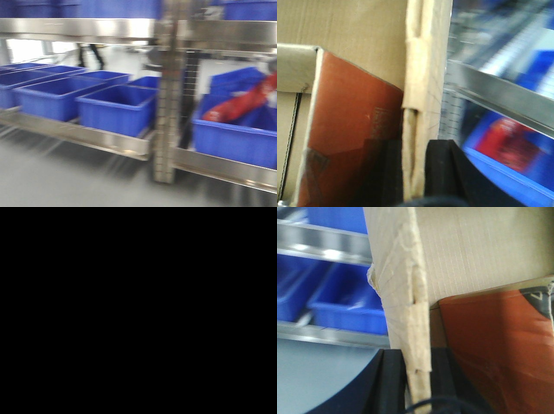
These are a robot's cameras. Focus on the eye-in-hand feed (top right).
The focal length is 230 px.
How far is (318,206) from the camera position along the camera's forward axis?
9.5 centimetres

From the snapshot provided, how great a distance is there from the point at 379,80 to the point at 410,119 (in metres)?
0.059

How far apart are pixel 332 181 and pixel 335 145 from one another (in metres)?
0.015

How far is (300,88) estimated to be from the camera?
0.719 ft

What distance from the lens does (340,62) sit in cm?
9.7

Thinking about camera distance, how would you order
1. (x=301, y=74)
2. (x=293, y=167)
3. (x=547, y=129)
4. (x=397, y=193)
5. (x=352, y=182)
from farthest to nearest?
(x=547, y=129) → (x=293, y=167) → (x=301, y=74) → (x=352, y=182) → (x=397, y=193)

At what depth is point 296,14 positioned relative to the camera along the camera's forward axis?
297mm

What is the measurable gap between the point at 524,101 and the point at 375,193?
0.522 metres

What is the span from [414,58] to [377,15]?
228 mm

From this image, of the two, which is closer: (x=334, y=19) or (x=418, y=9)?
(x=418, y=9)

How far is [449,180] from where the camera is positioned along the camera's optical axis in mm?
84

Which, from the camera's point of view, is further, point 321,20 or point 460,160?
point 321,20

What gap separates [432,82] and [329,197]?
6.6 cm

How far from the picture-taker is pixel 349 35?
0.291 metres

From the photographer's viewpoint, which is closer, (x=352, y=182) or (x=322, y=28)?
(x=352, y=182)

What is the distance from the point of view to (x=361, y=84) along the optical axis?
11.5 cm

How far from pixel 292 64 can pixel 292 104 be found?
0.179 m

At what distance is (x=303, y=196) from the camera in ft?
0.286

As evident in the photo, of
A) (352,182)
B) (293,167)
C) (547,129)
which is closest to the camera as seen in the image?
(352,182)

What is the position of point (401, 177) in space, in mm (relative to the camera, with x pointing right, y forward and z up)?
(-5, 83, -26)

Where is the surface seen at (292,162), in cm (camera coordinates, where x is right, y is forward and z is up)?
(-14.2, 27.5, -6.9)

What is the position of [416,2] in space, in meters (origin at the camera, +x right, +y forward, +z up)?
(0.001, 0.089, 0.039)

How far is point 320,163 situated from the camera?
0.092 metres
